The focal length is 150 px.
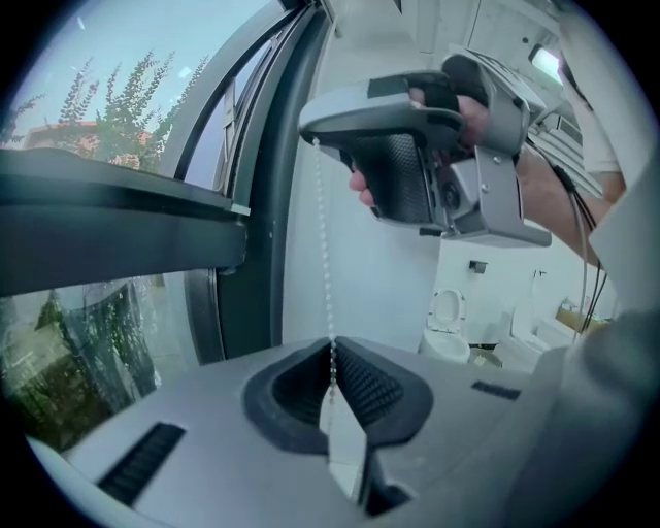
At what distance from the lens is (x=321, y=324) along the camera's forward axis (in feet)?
0.805

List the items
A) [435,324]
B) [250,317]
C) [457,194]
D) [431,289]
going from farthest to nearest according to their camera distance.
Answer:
1. [435,324]
2. [250,317]
3. [431,289]
4. [457,194]

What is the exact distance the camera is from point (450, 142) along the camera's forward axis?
7.3 cm

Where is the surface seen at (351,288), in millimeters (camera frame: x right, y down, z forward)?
(30, 37, 226)

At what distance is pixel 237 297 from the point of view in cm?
24.3

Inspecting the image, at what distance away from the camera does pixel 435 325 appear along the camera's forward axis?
1.261 m

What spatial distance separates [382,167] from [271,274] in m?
0.194

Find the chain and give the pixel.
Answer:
[323, 237]

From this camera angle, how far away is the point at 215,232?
173 millimetres

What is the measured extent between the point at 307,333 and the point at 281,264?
12.6 centimetres

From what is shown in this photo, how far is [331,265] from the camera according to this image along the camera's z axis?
23.0 centimetres

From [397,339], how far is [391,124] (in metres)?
0.257

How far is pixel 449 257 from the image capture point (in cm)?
145.9

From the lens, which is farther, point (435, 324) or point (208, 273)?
point (435, 324)

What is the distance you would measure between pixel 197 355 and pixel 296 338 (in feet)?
1.001

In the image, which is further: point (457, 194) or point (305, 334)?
point (305, 334)

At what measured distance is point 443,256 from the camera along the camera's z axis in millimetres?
1470

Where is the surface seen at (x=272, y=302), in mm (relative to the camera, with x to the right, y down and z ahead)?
(-90, 62, 228)
